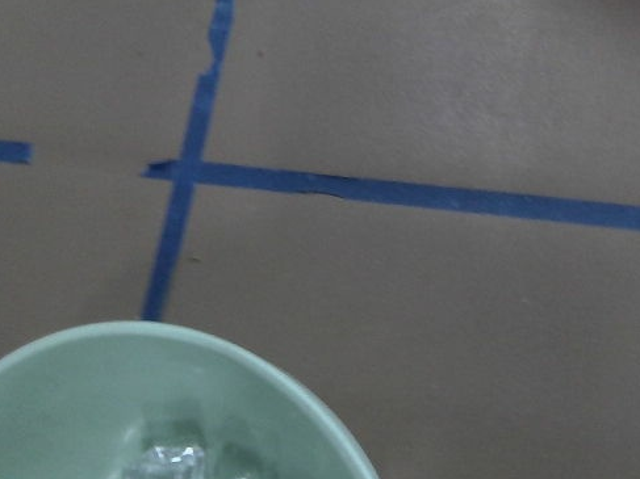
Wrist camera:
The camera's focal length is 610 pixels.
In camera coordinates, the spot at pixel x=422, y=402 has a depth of 0.225 m.
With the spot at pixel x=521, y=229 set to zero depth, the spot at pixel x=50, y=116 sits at 0.042 m.
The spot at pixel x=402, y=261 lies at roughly 0.239 m from the camera.
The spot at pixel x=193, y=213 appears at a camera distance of 0.257 m.
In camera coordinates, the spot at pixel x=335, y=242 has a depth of 0.245 m.
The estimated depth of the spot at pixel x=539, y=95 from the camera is 0.247 m.
